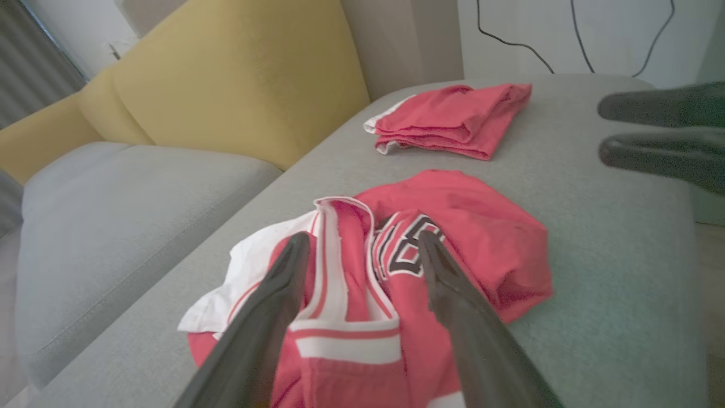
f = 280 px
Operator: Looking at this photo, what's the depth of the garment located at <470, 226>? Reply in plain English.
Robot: Relative to the camera, the garment located at <470, 226> sits at a depth of 0.197 meters.
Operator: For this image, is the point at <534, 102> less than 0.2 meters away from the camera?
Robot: No.
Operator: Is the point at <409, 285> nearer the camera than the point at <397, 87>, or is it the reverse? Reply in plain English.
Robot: For the point at <409, 285> versus the point at <397, 87>, closer to the camera is the point at <409, 285>.
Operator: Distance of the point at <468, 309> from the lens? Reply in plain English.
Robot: The point at <468, 309> is at a depth of 0.071 meters.
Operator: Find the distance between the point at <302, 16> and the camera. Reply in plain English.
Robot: The range from the camera to the point at <302, 16> is 0.565 meters.
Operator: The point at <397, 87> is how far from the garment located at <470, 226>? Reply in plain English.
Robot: A straight line from the garment located at <470, 226> to the point at <397, 87> would be 0.652 meters long.
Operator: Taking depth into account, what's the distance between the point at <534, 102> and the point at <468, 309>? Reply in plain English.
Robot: The distance from the point at <534, 102> to the point at <468, 309> is 0.434 meters.
